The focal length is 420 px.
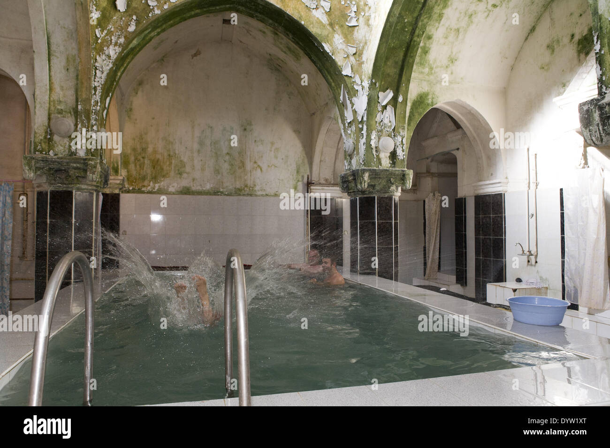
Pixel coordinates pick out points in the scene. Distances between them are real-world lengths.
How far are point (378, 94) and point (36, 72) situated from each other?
513cm

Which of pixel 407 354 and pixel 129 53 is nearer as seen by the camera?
pixel 407 354

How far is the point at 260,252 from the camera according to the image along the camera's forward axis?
10.1m

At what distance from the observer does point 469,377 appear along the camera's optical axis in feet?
8.59

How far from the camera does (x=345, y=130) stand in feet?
25.2

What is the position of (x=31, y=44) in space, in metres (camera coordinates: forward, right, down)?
(6.63, -4.33, -2.85)

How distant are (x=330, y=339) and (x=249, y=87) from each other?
7.90 meters

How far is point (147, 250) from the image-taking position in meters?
9.30

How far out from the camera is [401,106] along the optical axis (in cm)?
724

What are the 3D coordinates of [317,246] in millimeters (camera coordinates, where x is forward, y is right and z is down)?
(11156, 332, 607)

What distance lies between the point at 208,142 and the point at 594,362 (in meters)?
8.73

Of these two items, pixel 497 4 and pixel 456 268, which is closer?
pixel 497 4

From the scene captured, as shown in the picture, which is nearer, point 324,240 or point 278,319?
point 278,319

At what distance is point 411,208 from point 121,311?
9.28m

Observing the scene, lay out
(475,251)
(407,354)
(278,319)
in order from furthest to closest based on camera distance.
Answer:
(475,251)
(278,319)
(407,354)

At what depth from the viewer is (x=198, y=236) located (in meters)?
9.66

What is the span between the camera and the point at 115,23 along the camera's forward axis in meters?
5.99

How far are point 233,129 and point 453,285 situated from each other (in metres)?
6.47

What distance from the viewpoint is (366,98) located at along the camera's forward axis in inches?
281

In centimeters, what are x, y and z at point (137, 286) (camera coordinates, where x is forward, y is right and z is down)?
(653, -261, 98)

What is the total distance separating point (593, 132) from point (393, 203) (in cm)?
356

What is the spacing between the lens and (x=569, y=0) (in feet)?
22.4

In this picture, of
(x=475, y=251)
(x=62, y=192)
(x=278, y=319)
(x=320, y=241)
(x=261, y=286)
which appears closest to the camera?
(x=278, y=319)
